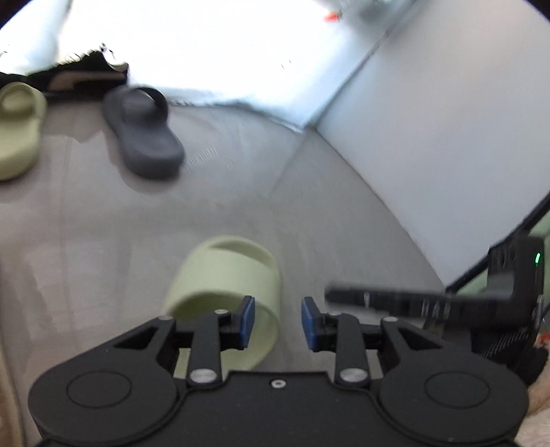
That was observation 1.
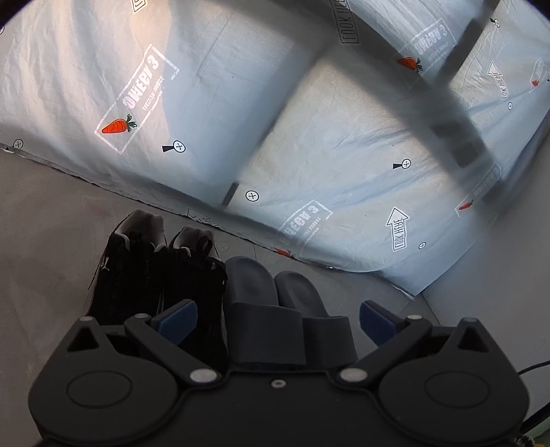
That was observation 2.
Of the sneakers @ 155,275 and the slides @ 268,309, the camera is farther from the slides.
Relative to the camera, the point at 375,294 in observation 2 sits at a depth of 70.4 cm.
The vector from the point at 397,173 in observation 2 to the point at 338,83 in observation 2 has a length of 27.1 cm.
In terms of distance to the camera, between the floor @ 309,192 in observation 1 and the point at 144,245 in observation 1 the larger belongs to the floor @ 309,192 in observation 1.
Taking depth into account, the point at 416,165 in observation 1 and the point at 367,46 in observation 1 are 41.2 cm apart.
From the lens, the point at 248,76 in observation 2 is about 38.3 cm away.
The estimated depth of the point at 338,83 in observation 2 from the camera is 41.3 cm.
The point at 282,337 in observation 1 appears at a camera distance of 26.9 cm.
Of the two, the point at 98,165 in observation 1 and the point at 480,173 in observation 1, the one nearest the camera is the point at 98,165 in observation 1.
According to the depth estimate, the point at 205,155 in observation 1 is 42.3 cm from the camera.
